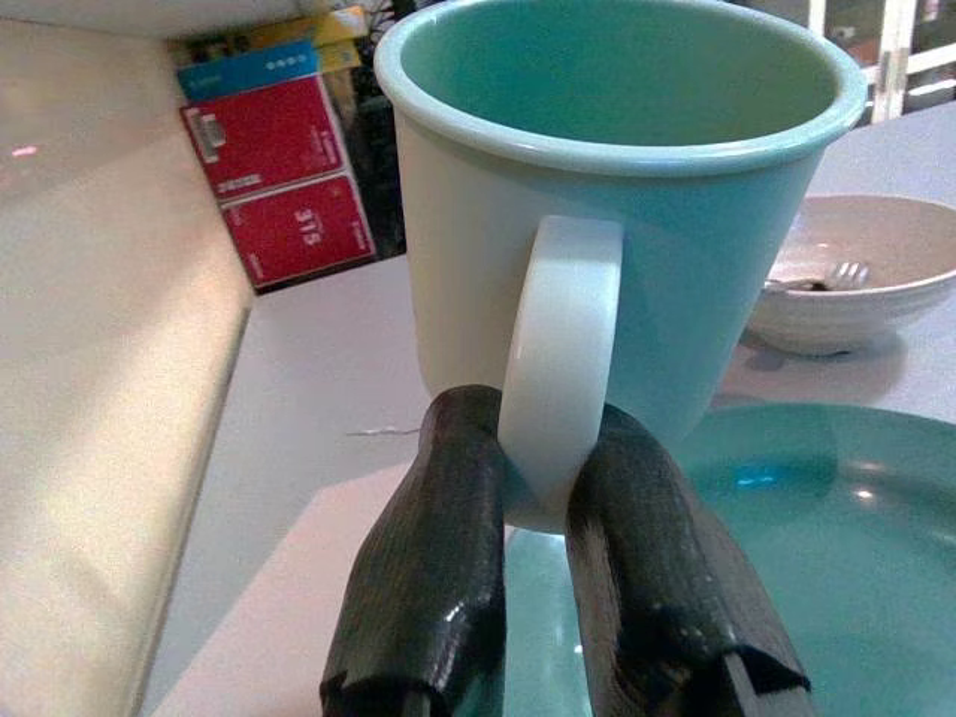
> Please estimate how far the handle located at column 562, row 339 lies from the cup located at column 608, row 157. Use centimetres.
2.5 cm
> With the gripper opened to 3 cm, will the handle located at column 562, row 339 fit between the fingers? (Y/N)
Y
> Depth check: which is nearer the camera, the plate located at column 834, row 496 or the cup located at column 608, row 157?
The cup
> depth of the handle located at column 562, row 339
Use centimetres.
7.5 cm
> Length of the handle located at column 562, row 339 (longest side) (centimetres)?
4.3 cm
